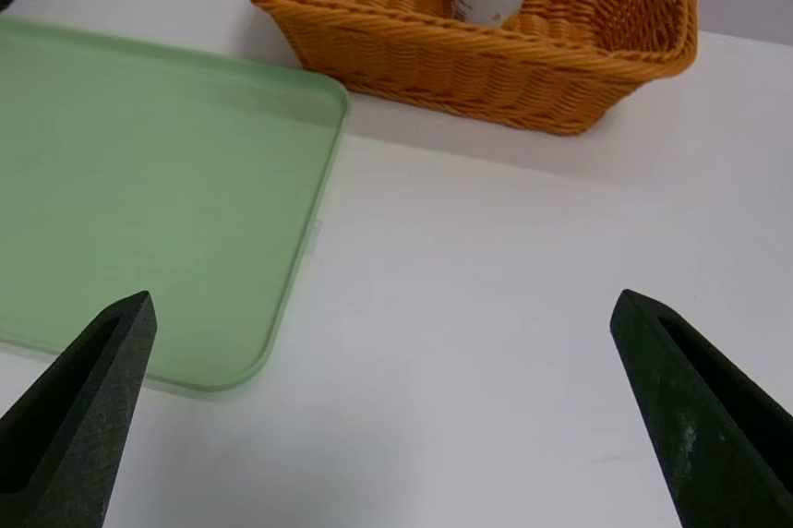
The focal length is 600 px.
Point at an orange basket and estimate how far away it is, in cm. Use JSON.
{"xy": [535, 75], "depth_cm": 38.5}
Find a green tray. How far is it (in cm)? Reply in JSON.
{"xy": [27, 169], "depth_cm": 41.4}
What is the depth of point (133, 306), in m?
0.111
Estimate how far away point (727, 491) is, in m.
0.081
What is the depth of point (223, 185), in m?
0.411
